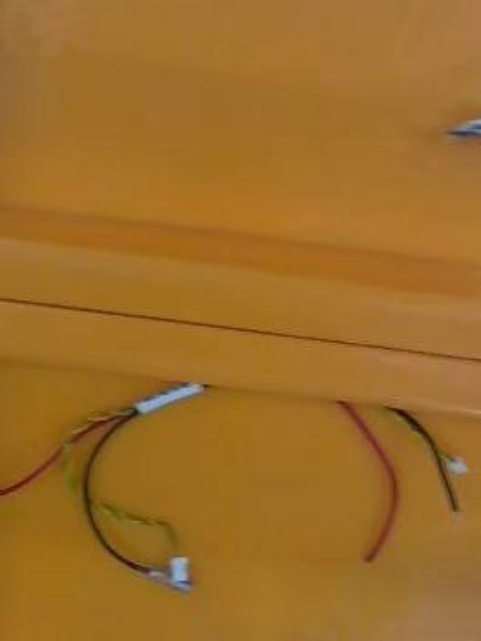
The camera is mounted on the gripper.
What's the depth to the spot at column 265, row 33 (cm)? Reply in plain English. It's 23.3 centimetres away.
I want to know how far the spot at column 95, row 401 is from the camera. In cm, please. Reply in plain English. That's 25.0 centimetres.
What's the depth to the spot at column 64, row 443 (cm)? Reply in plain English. It's about 25.0 centimetres away.
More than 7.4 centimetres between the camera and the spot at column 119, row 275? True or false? True.
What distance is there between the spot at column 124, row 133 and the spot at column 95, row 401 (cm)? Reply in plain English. About 9.0 centimetres apart.
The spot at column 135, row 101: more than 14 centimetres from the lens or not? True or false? True.
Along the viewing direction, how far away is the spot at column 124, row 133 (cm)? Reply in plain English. 23.6 centimetres, roughly.
